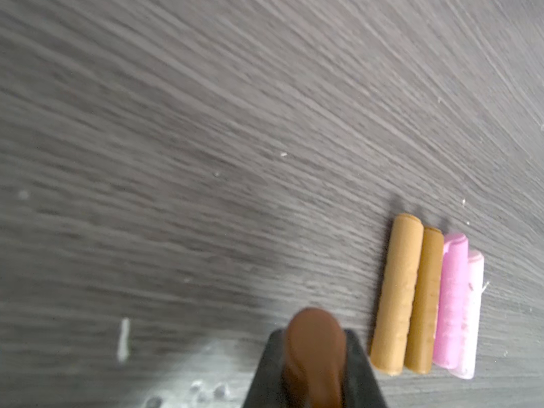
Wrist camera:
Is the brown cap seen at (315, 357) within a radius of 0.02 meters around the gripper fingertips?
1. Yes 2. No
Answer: 2. No
